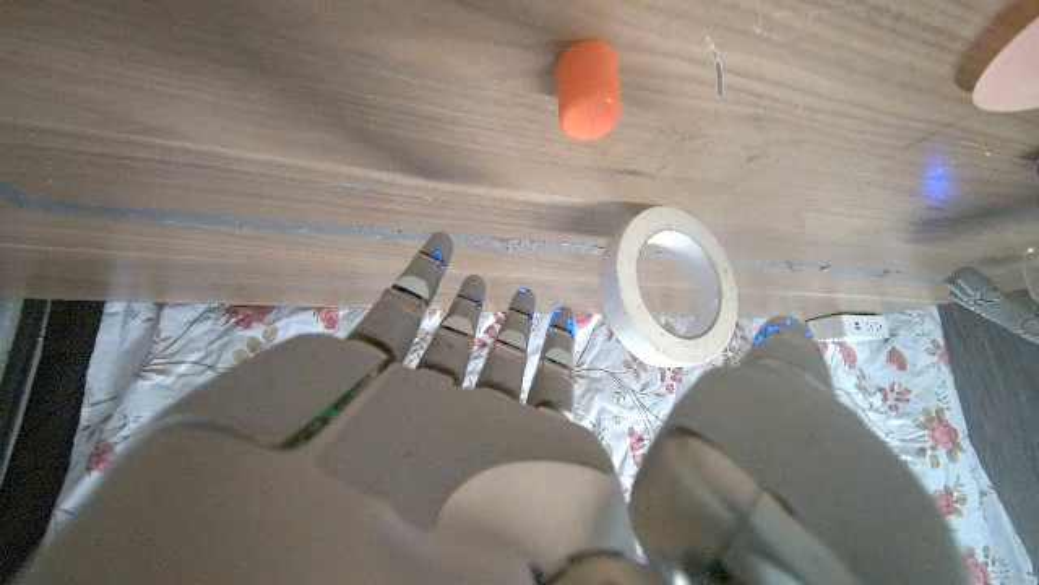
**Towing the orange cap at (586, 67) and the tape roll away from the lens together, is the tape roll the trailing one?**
no

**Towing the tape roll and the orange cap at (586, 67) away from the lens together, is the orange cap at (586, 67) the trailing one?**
yes

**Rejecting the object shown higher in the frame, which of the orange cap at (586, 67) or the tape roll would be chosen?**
the tape roll

